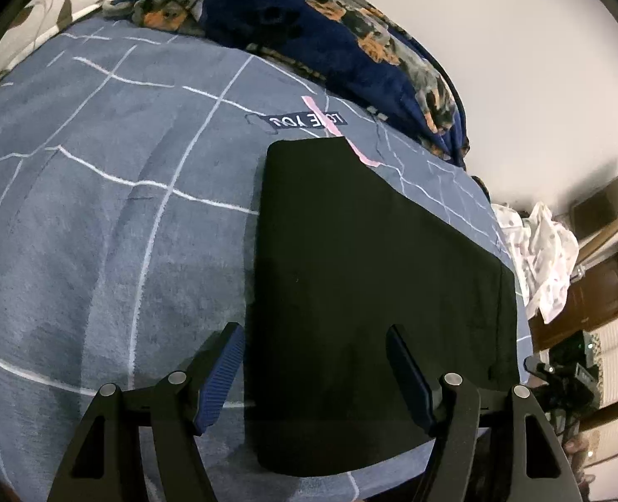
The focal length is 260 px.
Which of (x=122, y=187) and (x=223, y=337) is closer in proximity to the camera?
(x=223, y=337)

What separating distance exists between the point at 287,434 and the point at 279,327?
0.063 meters

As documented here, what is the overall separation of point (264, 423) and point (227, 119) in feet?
0.759

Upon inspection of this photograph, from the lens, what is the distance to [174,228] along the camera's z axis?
0.136m

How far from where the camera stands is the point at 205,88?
0.649 ft

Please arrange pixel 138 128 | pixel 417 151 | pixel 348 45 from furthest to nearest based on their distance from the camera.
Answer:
pixel 417 151
pixel 348 45
pixel 138 128

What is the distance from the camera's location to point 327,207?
191 millimetres

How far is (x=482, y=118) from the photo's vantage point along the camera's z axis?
555 mm

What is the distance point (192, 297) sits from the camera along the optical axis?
0.127 metres

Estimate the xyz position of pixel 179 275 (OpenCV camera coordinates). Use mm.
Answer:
(-71, 13, 128)

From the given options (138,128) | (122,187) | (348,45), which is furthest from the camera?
(348,45)

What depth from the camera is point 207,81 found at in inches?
7.99

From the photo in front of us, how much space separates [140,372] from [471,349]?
0.960ft

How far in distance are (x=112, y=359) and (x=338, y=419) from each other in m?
0.129

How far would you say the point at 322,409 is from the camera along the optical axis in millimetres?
126

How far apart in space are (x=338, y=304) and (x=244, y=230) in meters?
0.077

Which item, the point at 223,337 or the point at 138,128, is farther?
the point at 138,128

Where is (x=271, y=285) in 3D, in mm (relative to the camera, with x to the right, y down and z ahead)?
(-22, 20, 149)

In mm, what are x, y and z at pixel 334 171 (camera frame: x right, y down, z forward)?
(22, -68, 212)

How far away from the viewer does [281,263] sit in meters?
0.156

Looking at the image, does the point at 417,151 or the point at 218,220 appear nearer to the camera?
the point at 218,220

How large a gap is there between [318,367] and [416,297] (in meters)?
0.114

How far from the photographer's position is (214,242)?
148 mm
